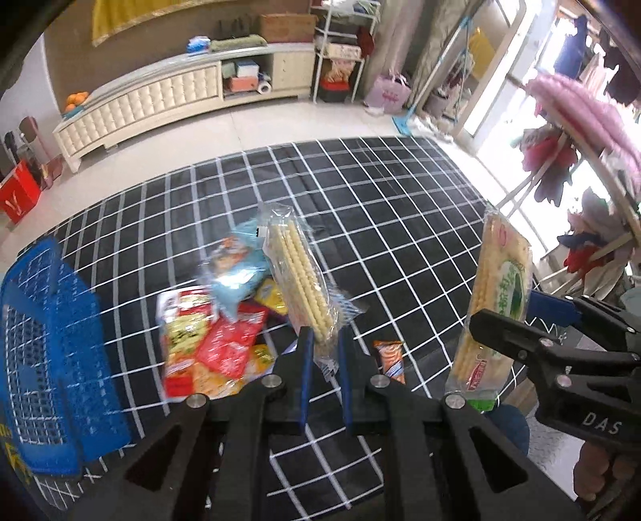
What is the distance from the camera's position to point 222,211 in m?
0.35

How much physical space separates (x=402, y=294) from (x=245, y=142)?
3.751 feet

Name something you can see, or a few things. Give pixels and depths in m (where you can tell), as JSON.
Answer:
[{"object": "small orange packet", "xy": [390, 360], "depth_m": 0.259}, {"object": "blue basket", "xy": [43, 348]}, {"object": "clear-wrapped cracker pack", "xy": [298, 280]}]

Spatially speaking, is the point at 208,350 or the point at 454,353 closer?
the point at 208,350

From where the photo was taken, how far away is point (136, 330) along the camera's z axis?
244 mm

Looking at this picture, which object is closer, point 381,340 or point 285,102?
point 381,340

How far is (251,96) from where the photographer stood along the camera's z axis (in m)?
1.22

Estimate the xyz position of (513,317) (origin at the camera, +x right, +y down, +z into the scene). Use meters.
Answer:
(0.117, 0.030, 0.117)

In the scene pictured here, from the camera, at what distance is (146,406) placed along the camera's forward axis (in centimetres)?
20.3

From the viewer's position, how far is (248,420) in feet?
0.19

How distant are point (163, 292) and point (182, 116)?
1419mm

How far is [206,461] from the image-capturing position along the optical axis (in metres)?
0.05

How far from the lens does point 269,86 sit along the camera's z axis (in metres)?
1.20

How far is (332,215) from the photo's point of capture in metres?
0.37

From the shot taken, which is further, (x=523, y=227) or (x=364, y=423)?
(x=523, y=227)

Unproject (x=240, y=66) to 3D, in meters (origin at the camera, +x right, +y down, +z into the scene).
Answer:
(-0.486, -1.188, 1.011)

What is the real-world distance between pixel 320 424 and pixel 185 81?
1.60 m

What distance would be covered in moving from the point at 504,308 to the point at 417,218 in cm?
31.3
